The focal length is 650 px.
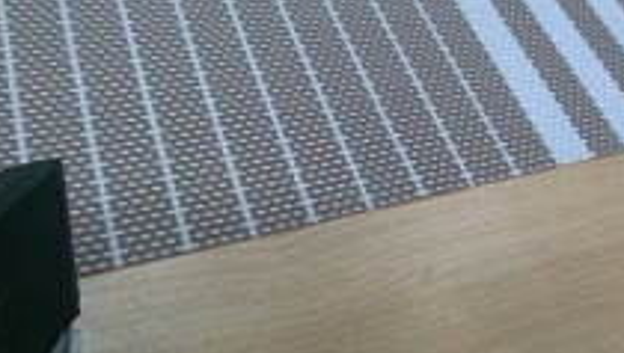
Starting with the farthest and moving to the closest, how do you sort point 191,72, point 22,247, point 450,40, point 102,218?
point 450,40 → point 191,72 → point 102,218 → point 22,247

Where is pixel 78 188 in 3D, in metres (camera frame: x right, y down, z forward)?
(-0.044, 0.002, 0.124)

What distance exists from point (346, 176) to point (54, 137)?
60 mm

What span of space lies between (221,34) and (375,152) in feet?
0.154

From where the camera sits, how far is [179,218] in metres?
0.125

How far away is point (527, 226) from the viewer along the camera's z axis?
141 millimetres

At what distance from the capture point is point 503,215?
0.141 meters

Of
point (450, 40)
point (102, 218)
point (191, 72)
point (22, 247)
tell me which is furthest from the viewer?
point (450, 40)

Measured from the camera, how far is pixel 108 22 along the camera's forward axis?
14.8cm

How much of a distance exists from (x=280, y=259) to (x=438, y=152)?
0.047 metres

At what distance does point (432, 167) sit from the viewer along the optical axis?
144 millimetres

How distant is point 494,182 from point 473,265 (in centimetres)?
2.3

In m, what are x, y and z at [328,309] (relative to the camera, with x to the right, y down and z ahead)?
(0.003, 0.025, 0.120)

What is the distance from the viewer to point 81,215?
0.121 m

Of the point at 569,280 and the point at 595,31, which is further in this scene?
the point at 595,31

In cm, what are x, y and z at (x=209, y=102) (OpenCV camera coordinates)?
(-2.2, -1.6, 14.1)

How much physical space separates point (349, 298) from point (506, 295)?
0.033 meters

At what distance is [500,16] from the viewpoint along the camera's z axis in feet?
0.585

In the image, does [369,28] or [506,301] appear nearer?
[506,301]

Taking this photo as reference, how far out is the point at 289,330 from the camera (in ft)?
0.383

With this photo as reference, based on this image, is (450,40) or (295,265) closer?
(295,265)

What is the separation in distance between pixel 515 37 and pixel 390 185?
6.7cm

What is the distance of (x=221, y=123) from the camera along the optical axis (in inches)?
5.47
